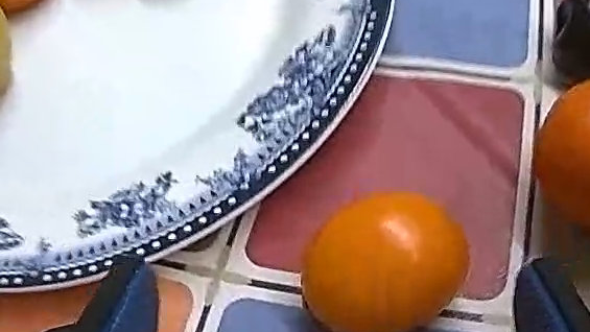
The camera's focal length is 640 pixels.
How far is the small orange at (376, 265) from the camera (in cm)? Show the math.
Real size ≈ 3.7 cm
Endpoints: (301, 270), (469, 259)
Size in pixels = sqrt((469 - 301)^2 + (270 - 259)^2) = 168 px
Depth = focal length * real size / size in pixels = 640 * 3.7 / 168 = 14.1 cm
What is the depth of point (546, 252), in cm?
15.6
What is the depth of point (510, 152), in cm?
17.6
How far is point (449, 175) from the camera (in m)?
0.17
